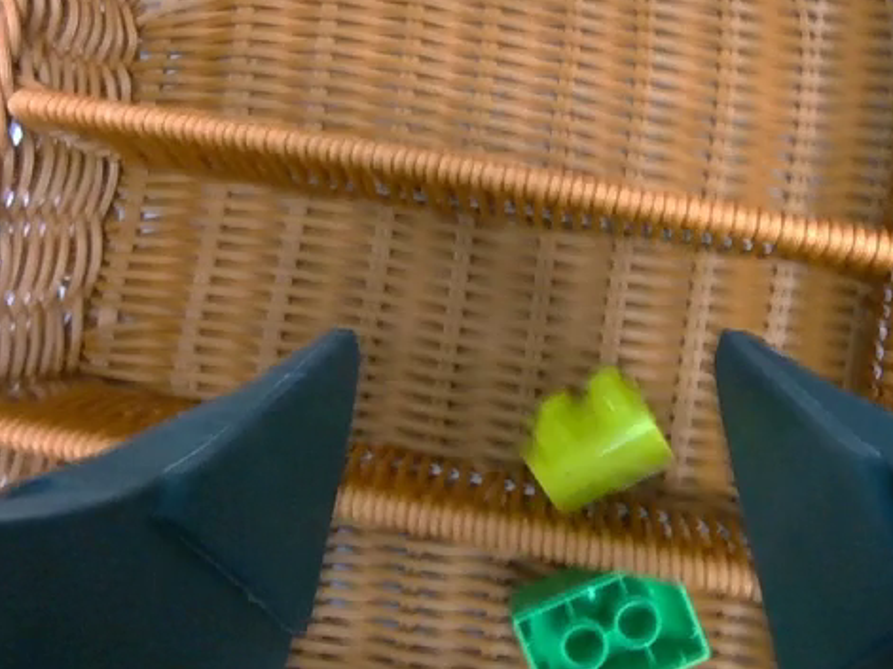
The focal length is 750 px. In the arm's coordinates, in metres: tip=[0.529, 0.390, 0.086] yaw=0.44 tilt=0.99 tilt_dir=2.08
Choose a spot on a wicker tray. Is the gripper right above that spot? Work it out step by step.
Wicker tray: at (528, 88)
Spot straight below the gripper: (569, 343)
Offset right in the picture ≈ -0.013 m
Offset up in the picture ≈ 0.083 m
Picture right, in the arm's axes = (cos(yaw), sin(yaw)) = (cos(0.44), sin(0.44)) = (0.905, 0.426)
Picture up, in the arm's axes = (-sin(yaw), cos(yaw)) = (-0.426, 0.905)
Move = offset right · picture right + offset up · picture up = -0.013 · (0.905, 0.426) + 0.083 · (-0.426, 0.905) = (-0.047, 0.070) m
Target = tip + move = (0.529, 0.390) + (-0.047, 0.070) = (0.482, 0.460) m
Distance to move = √((-0.047)² + 0.070²) = 0.084 m
Lined up (within 0.02 m)? 0.084 ≥ 0.02, so no
